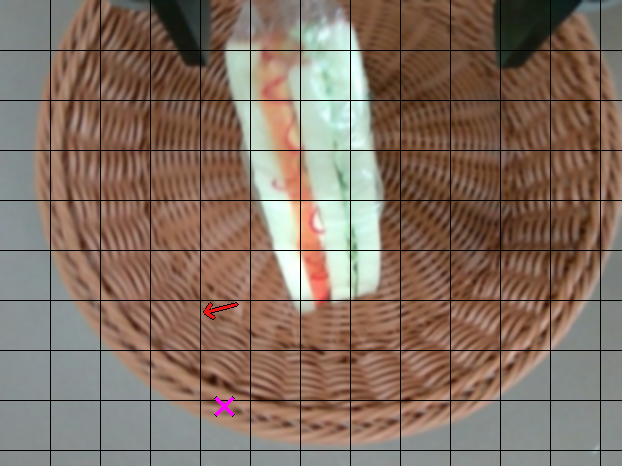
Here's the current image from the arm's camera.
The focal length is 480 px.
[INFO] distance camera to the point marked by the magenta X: 0.23 meters
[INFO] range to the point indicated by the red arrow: 0.27 meters
